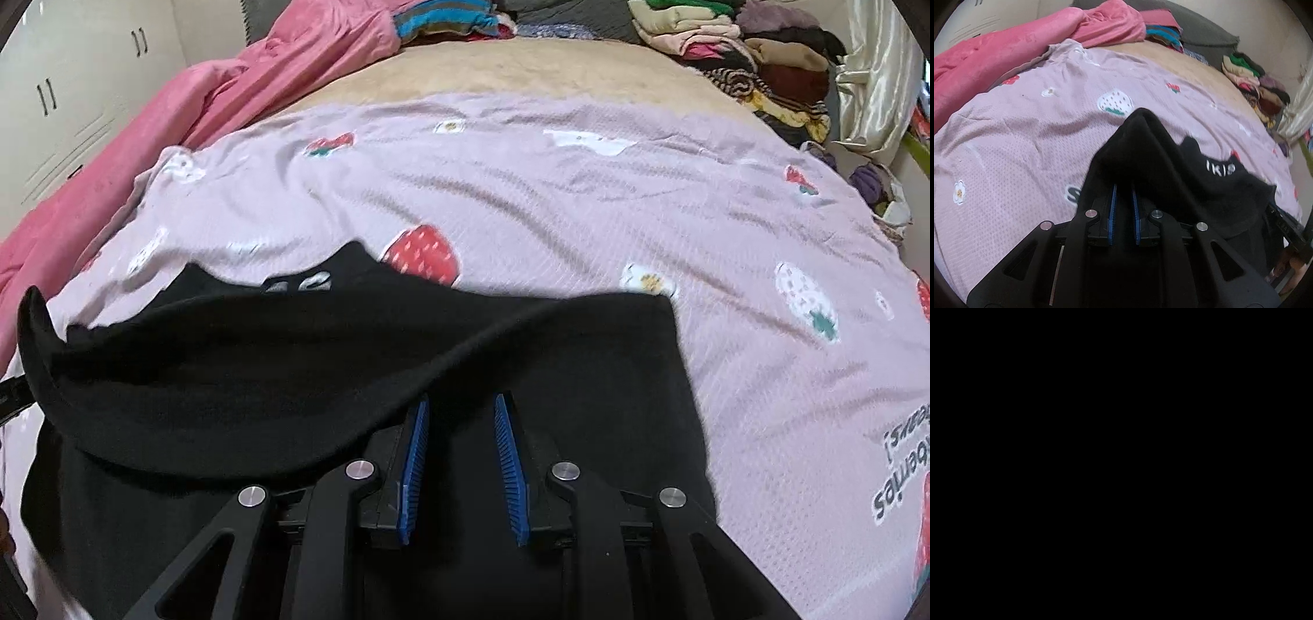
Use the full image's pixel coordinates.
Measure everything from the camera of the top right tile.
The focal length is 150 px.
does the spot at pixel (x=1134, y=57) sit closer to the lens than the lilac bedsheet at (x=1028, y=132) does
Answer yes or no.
No.
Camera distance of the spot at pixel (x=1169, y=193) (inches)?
Roughly 3.8 in from the viewpoint.
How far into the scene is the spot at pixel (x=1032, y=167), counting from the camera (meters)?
Roughly 0.140 m.
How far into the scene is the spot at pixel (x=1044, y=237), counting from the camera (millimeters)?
Somewhere near 54 mm.
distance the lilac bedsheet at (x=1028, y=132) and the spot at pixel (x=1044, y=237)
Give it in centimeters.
About 14.7 cm apart.
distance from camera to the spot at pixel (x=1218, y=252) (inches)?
1.8 in.
